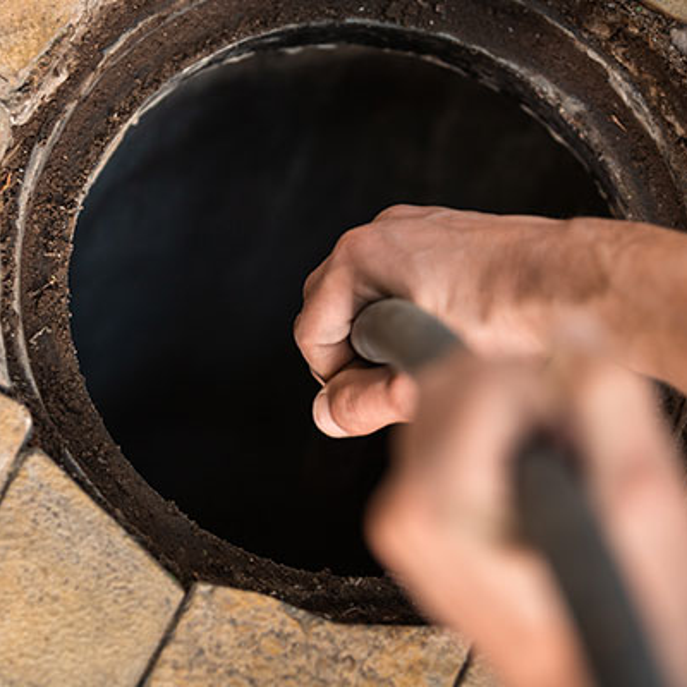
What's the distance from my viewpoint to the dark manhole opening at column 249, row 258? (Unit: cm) 146
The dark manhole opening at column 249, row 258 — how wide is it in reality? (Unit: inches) 20
